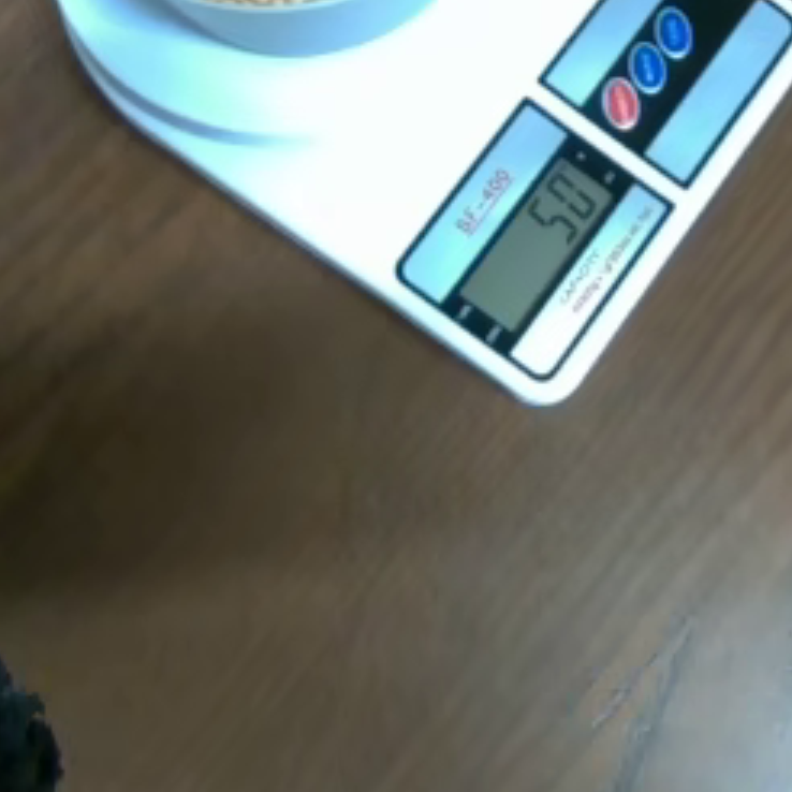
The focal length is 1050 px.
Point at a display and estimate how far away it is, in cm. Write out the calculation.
Position in the image: (565, 207)
Endpoints: (485, 315), (588, 174)
Span in the image = sqrt((588 - 485)**2 + (315 - 174)**2) = 175 px
Real span ~ 5.2 cm
Depth = focal length * real span / span in the image = 1050 * 5.2 / 175 = 31.2 cm
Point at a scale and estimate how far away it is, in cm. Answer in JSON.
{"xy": [494, 156], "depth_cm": 30.7}
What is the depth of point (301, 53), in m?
0.286
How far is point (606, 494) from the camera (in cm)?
30.9
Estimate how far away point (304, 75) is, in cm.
29.2
